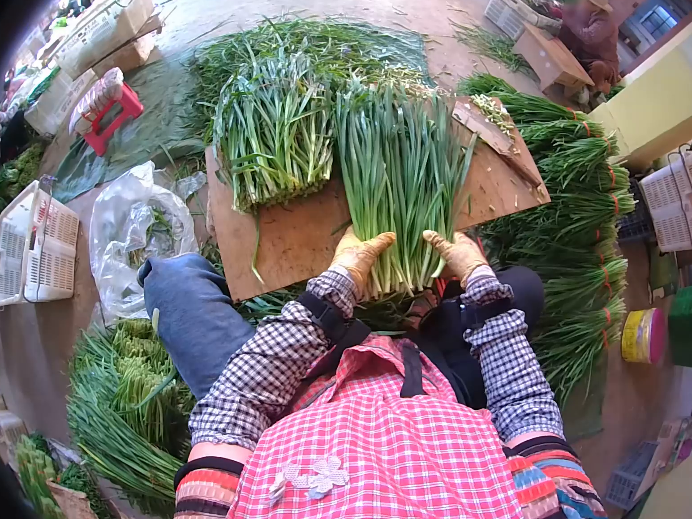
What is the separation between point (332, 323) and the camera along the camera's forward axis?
358mm

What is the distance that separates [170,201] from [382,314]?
0.812 metres

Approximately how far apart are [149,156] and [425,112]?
3.726 ft

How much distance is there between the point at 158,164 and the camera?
0.899 m

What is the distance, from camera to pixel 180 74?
1035 mm

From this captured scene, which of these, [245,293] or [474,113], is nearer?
[245,293]

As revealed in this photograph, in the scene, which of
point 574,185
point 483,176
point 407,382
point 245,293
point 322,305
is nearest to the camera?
point 407,382

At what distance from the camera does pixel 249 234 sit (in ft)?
1.572

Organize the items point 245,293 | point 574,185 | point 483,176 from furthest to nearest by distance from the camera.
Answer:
point 574,185
point 483,176
point 245,293

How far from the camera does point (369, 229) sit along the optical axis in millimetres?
436

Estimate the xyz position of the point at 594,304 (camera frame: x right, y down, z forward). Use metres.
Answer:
(0.897, 0.155, 0.682)

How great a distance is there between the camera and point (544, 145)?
68.9cm

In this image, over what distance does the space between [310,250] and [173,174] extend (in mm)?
836

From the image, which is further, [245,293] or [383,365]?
[245,293]

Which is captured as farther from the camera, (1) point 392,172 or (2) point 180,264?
(1) point 392,172

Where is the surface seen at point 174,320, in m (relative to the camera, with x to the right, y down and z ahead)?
(-0.256, 0.085, 0.341)

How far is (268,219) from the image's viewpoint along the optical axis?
0.486 meters

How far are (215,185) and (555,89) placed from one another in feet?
6.874

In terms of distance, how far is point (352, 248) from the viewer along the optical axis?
398mm

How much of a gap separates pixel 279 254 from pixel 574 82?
2231 millimetres

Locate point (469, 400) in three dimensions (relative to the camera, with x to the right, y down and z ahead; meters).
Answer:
(0.202, 0.236, 0.380)

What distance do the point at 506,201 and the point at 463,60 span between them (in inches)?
50.12

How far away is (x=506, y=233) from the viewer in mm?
884
